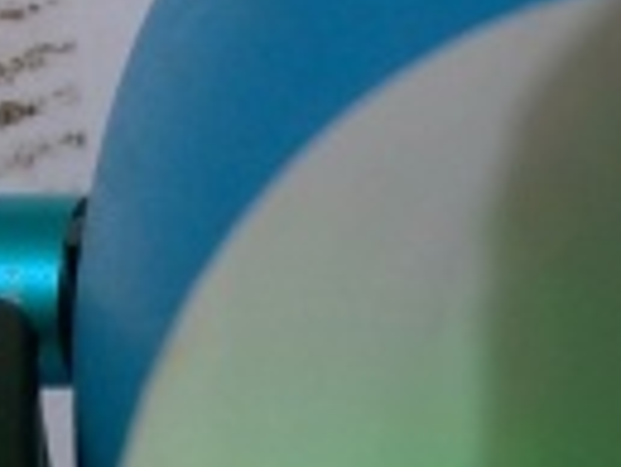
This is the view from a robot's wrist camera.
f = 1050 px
What's the distance to the spot at (45, 132) from the camera position? No need to be exact. -> 25 centimetres.
From where this photo was taken, how far away is the spot at (60, 324)? No need to be exact. -> 10 centimetres.
what is distance of the spot at (50, 50) to the camera
No need to be exact. -> 25 centimetres.
Distance of the spot at (84, 16) from the lens? No need to be exact. -> 25 centimetres.
